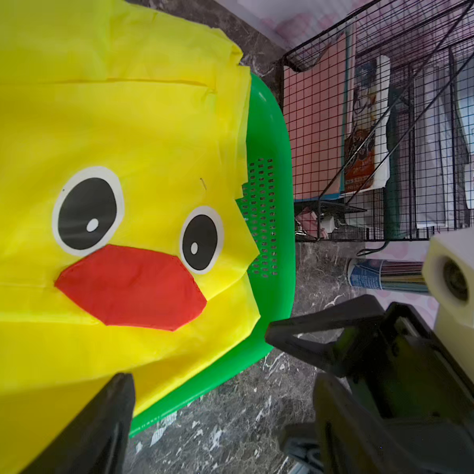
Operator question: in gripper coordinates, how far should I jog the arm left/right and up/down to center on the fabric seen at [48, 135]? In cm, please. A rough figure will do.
Left 10 cm, then up 7 cm.
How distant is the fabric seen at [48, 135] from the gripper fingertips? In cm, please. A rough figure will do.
16 cm.
